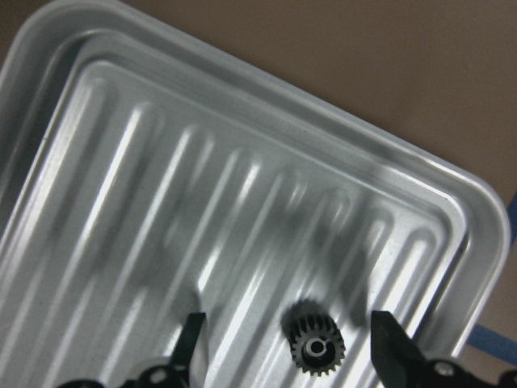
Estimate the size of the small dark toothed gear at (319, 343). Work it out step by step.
Physical size ≈ 2.1 cm
Endpoints: (290, 351), (341, 338)
Size in pixels = √((341 − 290)² + (351 − 338)²) = 53 px
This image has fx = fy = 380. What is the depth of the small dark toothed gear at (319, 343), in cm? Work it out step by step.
Depth = focal length × physical size / size in pixels = 380 × 2.1 / 53 = 15.1 cm
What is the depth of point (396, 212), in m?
0.16
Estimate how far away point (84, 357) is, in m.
0.15
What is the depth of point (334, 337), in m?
0.15
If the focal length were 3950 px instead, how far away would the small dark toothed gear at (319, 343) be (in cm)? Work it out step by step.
Depth = focal length × physical size / size in pixels = 3950 × 2.1 / 53 = 156.5 cm
